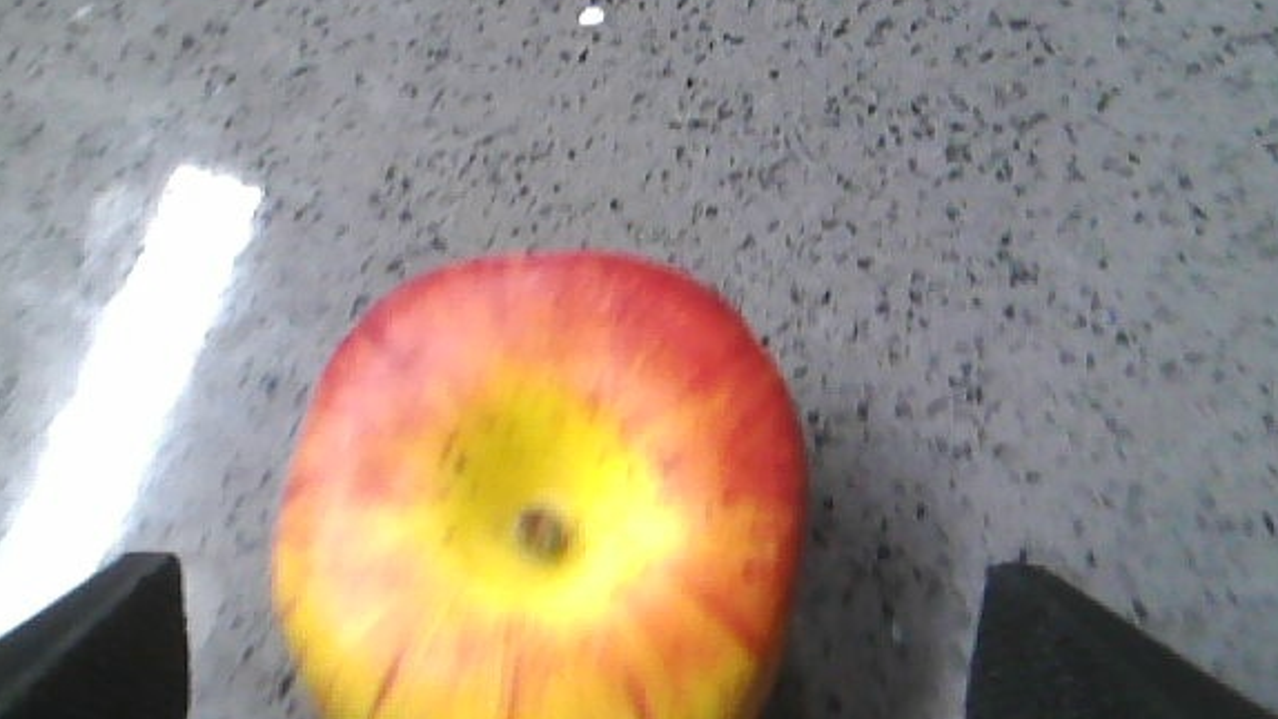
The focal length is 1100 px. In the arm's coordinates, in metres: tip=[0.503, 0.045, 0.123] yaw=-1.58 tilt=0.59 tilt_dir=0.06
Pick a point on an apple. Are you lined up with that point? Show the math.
Apple: at (539, 530)
Spot straight below the gripper: (592, 637)
Gap right in the picture ≈ -0.006 m
Gap up in the picture ≈ 0.011 m
Picture right, in the arm's axes = (cos(yaw), sin(yaw)) = (cos(-1.58), sin(-1.58)) = (-0.009, -1.000)
Picture up, in the arm's axes = (-sin(yaw), cos(yaw)) = (1.000, -0.009)
Move = gap right × picture right + gap up × picture up = -0.006 × (-0.009, -1.000) + 0.011 × (1.000, -0.009) = (0.011, 0.006) m
Goal = tip + move = (0.503, 0.045) + (0.011, 0.006) = (0.514, 0.051) m
Distance to move = √(0.011² + 0.006²) = 0.013 m
Lined up (within 0.02 m)? 0.013 < 0.02, so yes
